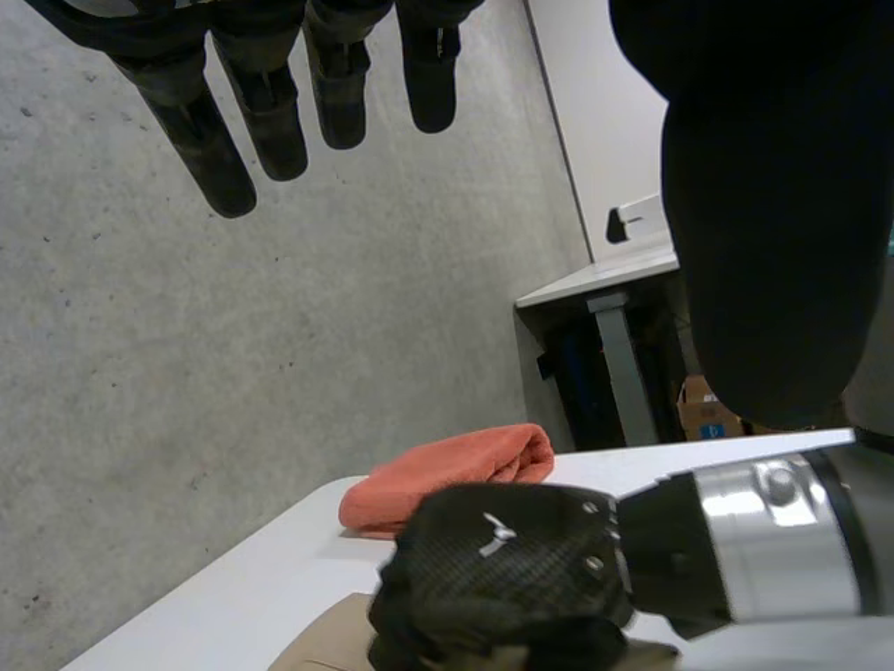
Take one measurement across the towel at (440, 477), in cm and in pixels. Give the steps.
True size ≈ 26.7 cm
Endpoints: (340, 516), (547, 438)
Size in pixels = sqrt((547 - 340)^2 + (516 - 438)^2) = 221 px
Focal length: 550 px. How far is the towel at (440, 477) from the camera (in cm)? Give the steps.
Distance from the camera = focal length * true size / size in pixels = 550 * 26.7 / 221 = 66.4 cm
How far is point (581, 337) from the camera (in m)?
1.912
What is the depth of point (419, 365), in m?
1.246
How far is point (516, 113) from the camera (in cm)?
216.6
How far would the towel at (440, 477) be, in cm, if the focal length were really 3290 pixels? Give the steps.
Distance from the camera = focal length * true size / size in pixels = 3290 * 26.7 / 221 = 397.5 cm
